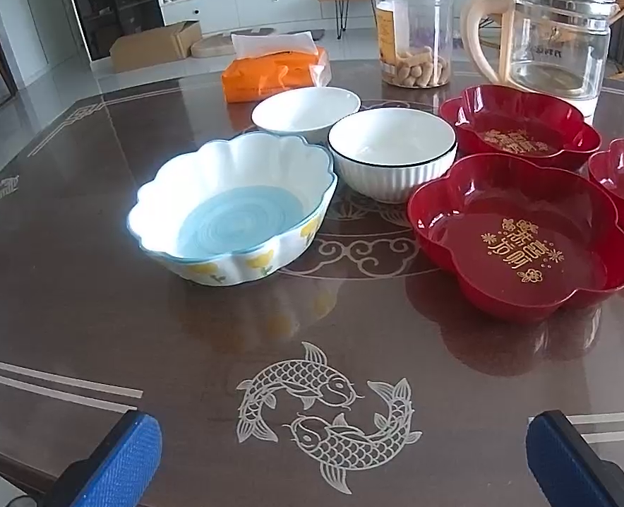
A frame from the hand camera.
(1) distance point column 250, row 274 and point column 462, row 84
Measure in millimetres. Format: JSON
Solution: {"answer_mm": 466}
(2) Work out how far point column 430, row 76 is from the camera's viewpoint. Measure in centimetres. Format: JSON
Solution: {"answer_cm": 56.8}
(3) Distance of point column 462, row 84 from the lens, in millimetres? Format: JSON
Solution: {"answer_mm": 589}
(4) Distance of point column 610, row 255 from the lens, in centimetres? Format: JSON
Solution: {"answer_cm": 28.2}
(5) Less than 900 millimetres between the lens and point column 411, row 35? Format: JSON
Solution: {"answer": true}
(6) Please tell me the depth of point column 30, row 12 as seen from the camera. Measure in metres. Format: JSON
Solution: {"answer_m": 3.293}
